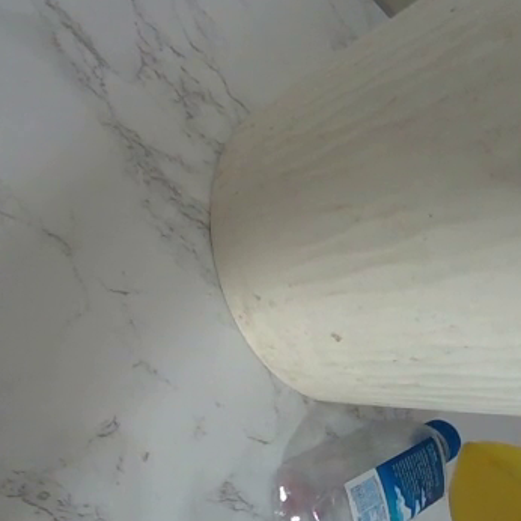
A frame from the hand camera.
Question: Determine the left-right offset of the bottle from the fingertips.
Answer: Approximately 77mm right.

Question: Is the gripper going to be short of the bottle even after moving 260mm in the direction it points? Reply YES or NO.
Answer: NO.

